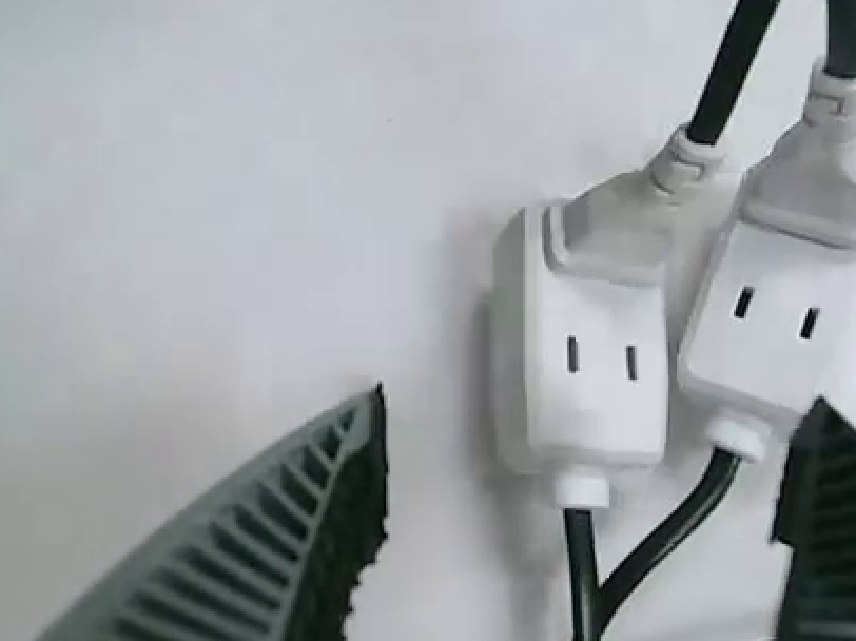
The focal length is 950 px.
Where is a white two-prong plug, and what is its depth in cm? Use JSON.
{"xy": [766, 329], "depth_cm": 17.9}
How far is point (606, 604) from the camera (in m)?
0.182
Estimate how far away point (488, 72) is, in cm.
22.8
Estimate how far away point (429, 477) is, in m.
0.202
